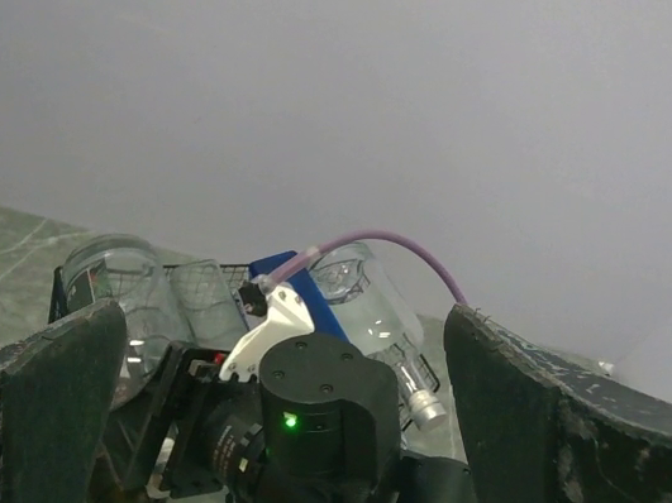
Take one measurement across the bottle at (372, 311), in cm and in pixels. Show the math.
Actual size ≈ 22.7 cm
Endpoints: (333, 250), (442, 421)
Size in pixels = √((442 − 333)² + (421 − 250)²) = 203 px
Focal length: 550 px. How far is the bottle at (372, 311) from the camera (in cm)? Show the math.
Depth = focal length × actual size ÷ size in pixels = 550 × 22.7 ÷ 203 = 61.5 cm
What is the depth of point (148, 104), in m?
0.69
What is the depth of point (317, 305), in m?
0.58
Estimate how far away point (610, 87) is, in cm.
70.4
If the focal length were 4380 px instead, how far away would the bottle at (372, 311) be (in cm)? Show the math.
Depth = focal length × actual size ÷ size in pixels = 4380 × 22.7 ÷ 203 = 489.8 cm
